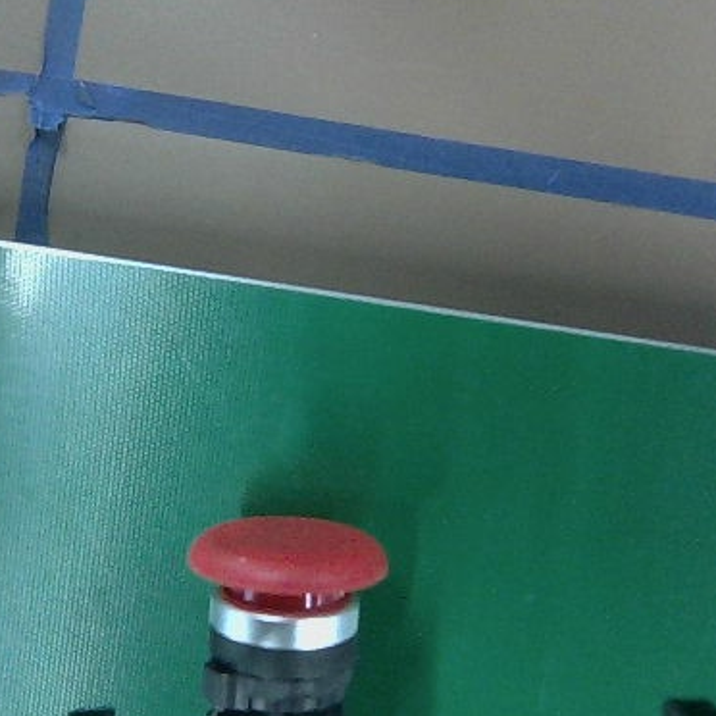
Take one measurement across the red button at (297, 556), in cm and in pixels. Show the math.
Physical size ≈ 4.0 cm
Edge pixels: (189, 553), (385, 560)
Size in the image = sqrt((385 - 189)^2 + (560 - 553)^2) = 196 px
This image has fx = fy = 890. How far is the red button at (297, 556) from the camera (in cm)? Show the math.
Distance from the camera = focal length * physical size / size in the image = 890 * 4.0 / 196 = 18.2 cm
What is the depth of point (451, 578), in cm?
19.7
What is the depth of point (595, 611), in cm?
19.6
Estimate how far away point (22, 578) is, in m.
0.200
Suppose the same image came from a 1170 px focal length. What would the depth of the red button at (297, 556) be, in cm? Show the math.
Distance from the camera = focal length * physical size / size in the image = 1170 * 4.0 / 196 = 23.9 cm
